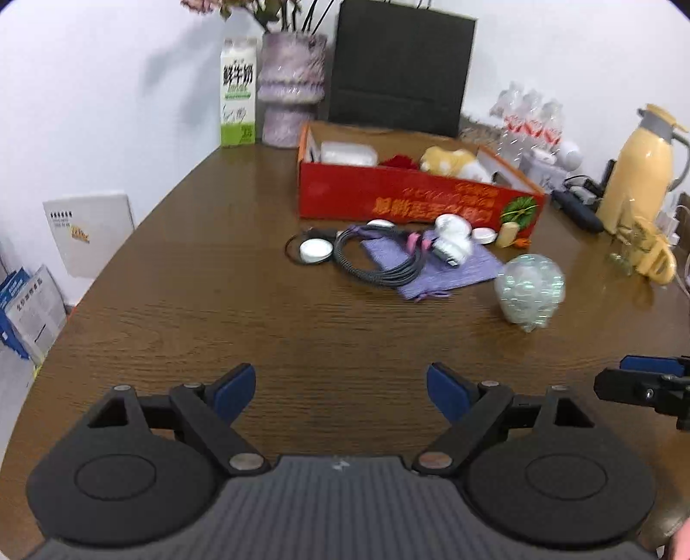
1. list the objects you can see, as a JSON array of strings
["red cardboard box", "black paper bag", "vase with flowers", "green and white milk carton", "coiled dark cable", "purple cloth", "shiny clear ball-like object", "yellow jug", "yellow cup", "clear plastic bottles", "yellow and white plush toy", "black gripper with blue fingertips"]
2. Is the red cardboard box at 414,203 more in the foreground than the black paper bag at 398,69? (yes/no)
yes
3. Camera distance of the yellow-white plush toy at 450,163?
approximately 485 mm
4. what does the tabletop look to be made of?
brown wood, or wood-look laminate
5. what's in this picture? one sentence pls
A brown wooden table seen from above a black gripper with blue-tipped fingers, with a red box, a coiled cable on a purple cloth, a vase of flowers, a milk carton and a yellow jug on it.
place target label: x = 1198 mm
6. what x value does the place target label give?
1198 mm
